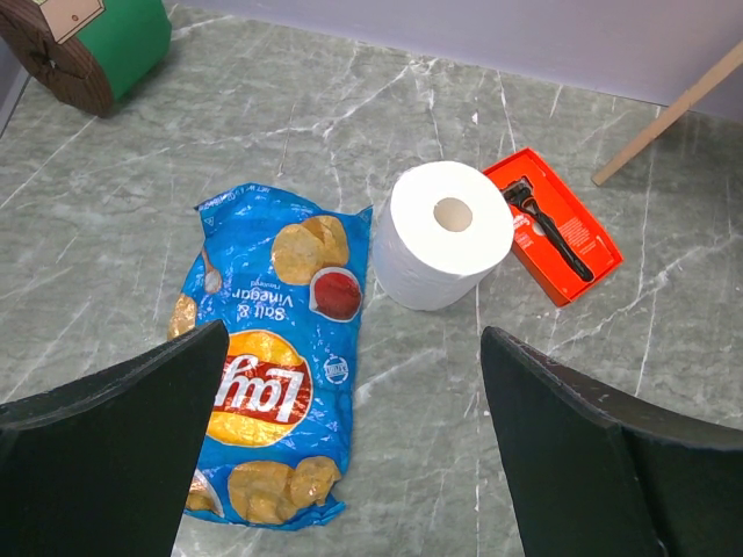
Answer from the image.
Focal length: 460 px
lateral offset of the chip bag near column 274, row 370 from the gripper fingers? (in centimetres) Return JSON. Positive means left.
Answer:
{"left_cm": 7.6}
